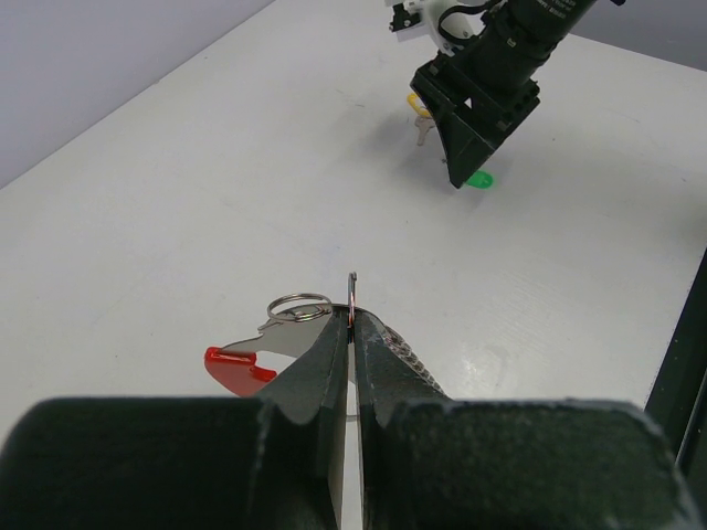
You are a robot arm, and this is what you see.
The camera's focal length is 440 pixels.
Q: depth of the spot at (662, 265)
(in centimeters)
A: 41
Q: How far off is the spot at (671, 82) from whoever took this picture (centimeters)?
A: 55
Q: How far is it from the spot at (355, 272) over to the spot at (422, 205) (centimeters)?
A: 11
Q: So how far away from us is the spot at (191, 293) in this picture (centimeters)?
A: 43
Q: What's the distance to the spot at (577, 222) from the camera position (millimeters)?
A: 441
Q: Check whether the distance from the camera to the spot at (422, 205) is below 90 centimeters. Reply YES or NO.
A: YES
